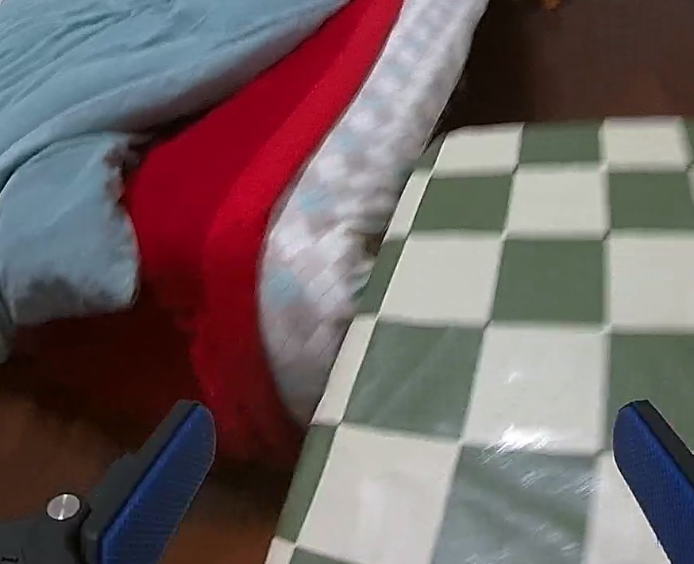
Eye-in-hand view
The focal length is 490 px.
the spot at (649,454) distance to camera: 0.080 m
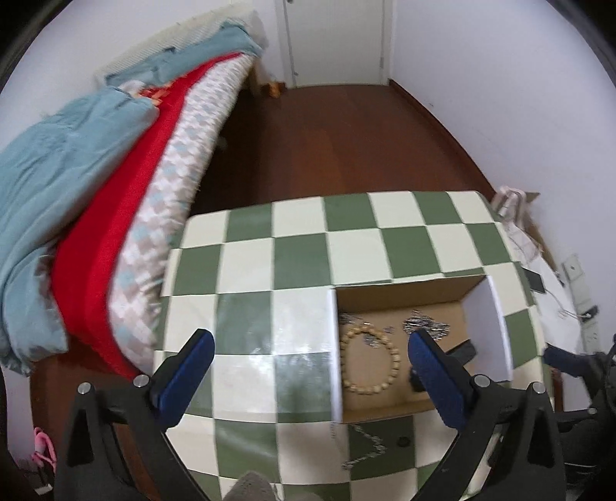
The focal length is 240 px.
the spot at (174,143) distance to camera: 0.486 m
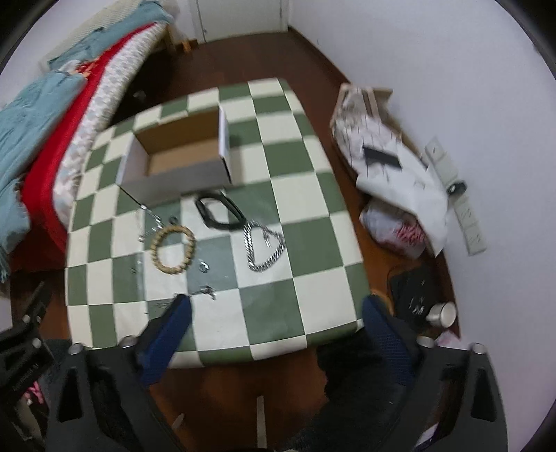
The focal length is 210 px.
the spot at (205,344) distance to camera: 0.263 m
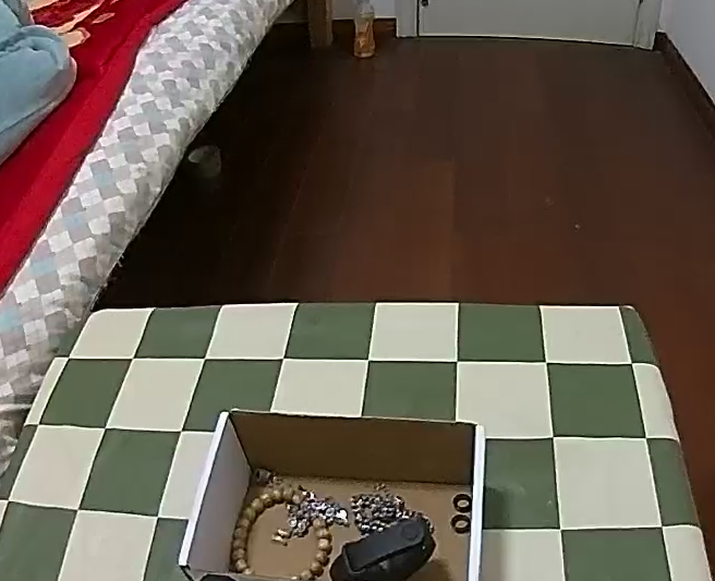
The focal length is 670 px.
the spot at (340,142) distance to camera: 1.805 m
